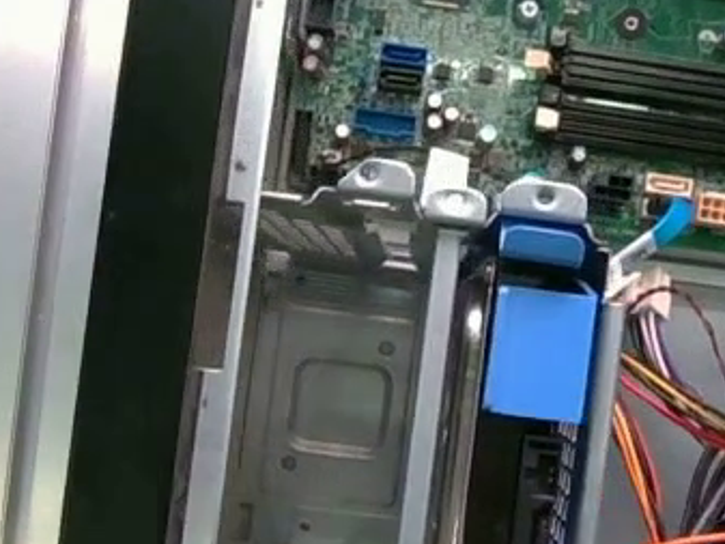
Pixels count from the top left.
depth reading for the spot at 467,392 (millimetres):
176
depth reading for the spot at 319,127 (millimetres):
320
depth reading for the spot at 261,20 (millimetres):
168
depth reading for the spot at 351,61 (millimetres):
321
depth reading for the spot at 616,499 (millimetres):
311
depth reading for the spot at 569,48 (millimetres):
309
